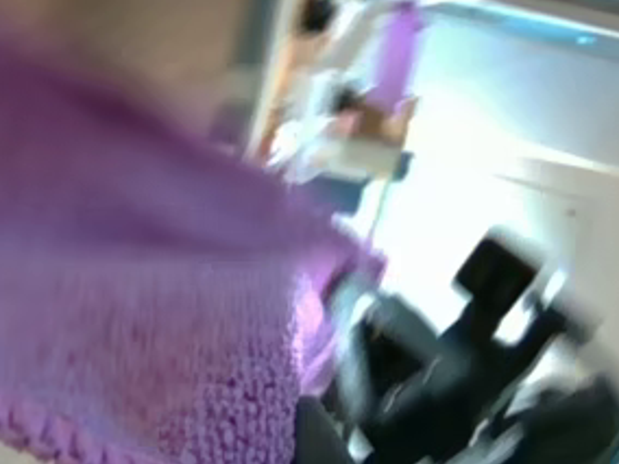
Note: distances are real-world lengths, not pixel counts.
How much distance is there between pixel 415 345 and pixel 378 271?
3.8 cm

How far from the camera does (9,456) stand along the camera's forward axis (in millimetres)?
605

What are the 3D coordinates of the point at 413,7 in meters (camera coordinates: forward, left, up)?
(1.718, -0.252, 0.551)

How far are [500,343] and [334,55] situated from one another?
1.063 meters

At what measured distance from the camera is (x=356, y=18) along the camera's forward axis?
4.295ft

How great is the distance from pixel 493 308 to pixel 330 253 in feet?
0.335

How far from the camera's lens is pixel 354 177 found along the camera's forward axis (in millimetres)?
1756

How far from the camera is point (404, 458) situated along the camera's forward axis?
0.318m

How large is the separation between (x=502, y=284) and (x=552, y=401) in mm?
75

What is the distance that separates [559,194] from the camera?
310.7cm

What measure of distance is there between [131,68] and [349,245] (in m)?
0.384

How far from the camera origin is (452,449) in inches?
12.78

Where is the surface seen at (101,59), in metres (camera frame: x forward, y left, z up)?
(0.545, 0.166, 0.137)

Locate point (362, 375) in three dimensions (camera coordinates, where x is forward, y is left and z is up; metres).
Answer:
(0.327, -0.023, -0.064)

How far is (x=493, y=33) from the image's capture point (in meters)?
2.930

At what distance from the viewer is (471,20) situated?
9.718ft

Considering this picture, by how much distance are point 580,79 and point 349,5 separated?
1.949 meters

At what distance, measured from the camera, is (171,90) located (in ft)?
2.402
